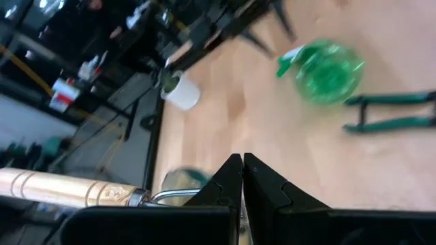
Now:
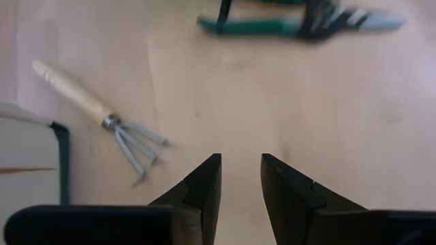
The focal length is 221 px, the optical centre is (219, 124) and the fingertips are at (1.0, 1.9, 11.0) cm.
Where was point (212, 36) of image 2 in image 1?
[355, 134]
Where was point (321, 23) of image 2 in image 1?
out of view
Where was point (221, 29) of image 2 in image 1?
[362, 129]
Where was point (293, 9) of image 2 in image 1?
[421, 108]
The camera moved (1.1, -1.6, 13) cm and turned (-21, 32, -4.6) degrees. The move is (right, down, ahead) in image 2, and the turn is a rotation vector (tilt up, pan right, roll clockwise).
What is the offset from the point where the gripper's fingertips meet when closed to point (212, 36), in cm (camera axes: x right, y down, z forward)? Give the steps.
Same point in image 1: (355, 134)
Lens distortion: small
Without the rotation = (355, 134) rotated by (21, -32, 4.6) degrees = (221, 59)
Parallax in y = 59 - 36 = 23 px
Pixels from centre = 59 - 124 = -65 px
Depth = (focal length · move down - pixels from centre · move ahead) / parallax = (221 · (-1.6) - (-65) · 13) / 23 = (-353.6 - (-845)) / 23 = 491.4 / 23 = 21.4 cm
Right of the camera = (x - centre x) · depth / focal length = (212 - 219) · 21.4 / 221 = -0.7 cm
Down from the camera = (y - centre y) · depth / focal length = (36 - 124) · 21.4 / 221 = -8.5 cm
From the fingertips = (right, down, depth) - fingertips = (-0.7, -8.5, 21.4) - (1.0, 1.9, 11.0) = (-1.7, -10.4, 10.4) cm
Between the fingers? no
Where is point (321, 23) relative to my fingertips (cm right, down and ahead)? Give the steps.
Same point in image 1: out of view, so can't triangulate
Depth by eye ≈ 18.8 cm
Right of the camera ≈ 8.8 cm
Down from the camera ≈ -8.7 cm
From the fingertips = (right, down, depth) - fingertips = (8.8, -8.7, 18.8) - (1.0, 1.9, 11.0) = (7.8, -10.6, 7.8) cm
Between the fingers? no
